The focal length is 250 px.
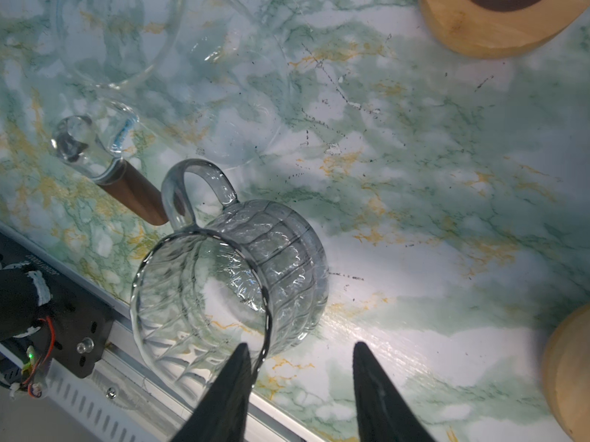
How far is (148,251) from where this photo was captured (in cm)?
24.2

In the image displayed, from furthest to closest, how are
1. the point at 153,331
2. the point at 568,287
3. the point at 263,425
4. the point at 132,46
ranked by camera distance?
the point at 132,46, the point at 263,425, the point at 568,287, the point at 153,331

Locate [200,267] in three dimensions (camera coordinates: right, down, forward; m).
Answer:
(-0.085, 0.040, 0.228)

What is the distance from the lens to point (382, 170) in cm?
18.7

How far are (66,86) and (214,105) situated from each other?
0.18 metres

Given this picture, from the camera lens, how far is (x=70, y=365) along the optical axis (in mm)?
254

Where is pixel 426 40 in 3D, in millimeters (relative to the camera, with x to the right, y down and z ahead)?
(97, -126, 177)

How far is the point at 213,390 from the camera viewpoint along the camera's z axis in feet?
0.22

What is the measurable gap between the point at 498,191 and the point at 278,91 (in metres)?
0.18

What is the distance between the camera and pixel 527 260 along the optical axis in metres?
0.17

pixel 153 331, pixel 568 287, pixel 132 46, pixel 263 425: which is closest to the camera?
pixel 153 331

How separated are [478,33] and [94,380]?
42.0cm

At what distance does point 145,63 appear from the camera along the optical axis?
0.24m

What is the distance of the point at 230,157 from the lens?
218mm

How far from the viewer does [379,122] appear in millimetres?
187

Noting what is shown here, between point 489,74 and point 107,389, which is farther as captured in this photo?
point 107,389

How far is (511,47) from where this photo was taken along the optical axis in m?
0.14

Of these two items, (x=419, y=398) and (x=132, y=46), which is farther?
(x=132, y=46)

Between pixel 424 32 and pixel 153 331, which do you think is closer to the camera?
pixel 153 331

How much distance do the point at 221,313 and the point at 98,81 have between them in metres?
0.25

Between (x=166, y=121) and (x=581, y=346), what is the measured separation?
34.0 centimetres

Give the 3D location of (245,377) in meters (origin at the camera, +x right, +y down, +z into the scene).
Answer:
(-0.015, 0.046, 0.079)

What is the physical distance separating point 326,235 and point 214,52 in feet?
0.60
